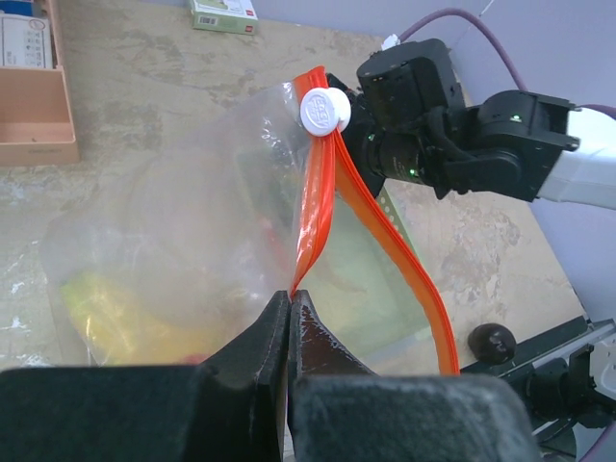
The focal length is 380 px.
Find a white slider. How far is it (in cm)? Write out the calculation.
Pixel: (324, 108)
Opposite edges: (300, 112), (350, 112)
Span in pixels = 350 - 300 = 50 px
Physical span ~ 1.7 cm
Distance from the camera = focal length * physical span / span in pixels = 380 * 1.7 / 50 = 12.9 cm
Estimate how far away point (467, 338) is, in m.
0.587
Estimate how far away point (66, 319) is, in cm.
39.0
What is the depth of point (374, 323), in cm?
53.1
